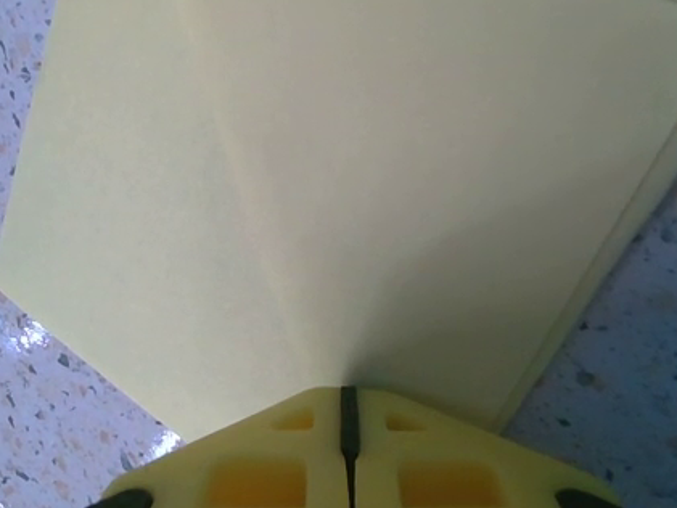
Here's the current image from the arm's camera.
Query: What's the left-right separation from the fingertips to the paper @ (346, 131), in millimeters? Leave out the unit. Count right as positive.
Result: -1
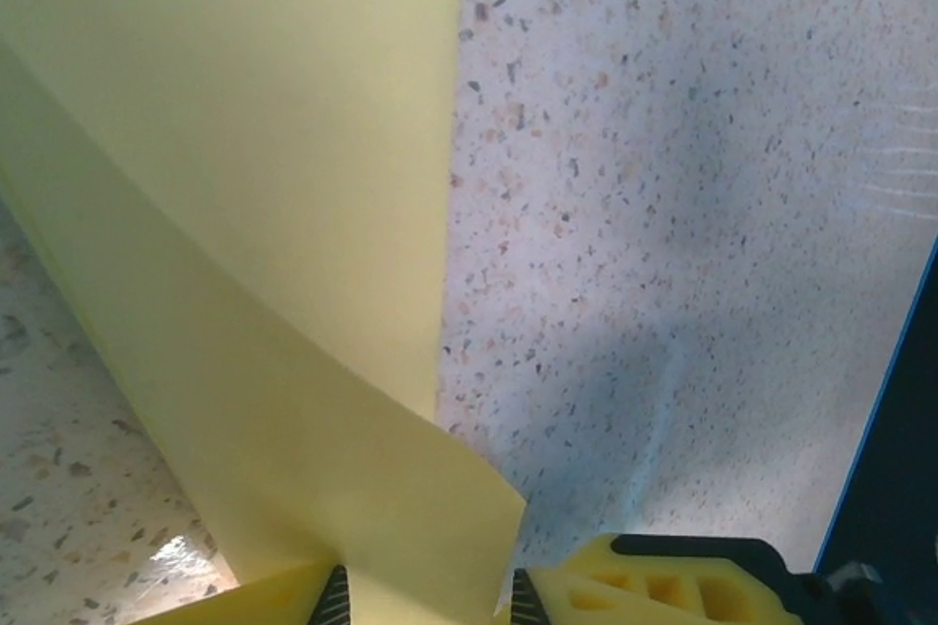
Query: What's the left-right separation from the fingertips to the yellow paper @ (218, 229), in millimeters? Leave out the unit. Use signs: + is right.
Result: -29
